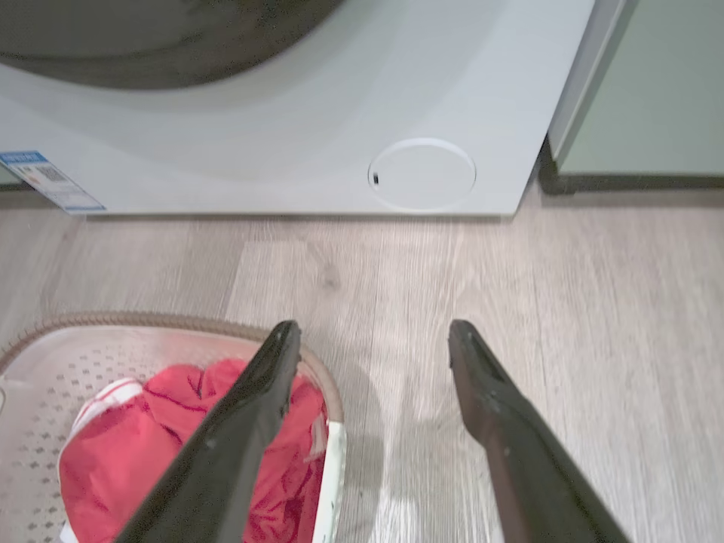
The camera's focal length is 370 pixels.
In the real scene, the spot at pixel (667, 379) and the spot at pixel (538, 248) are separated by 200 mm, point to point.
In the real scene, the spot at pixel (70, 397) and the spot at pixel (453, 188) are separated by 436 mm, point to point.
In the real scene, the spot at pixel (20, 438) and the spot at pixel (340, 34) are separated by 418 mm, point to point.
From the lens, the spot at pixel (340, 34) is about 278 mm away.
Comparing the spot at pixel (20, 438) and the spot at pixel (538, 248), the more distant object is the spot at pixel (538, 248).
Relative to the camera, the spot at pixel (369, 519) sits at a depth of 335 mm.
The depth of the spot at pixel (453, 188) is 422 mm.
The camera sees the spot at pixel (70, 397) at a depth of 333 mm.
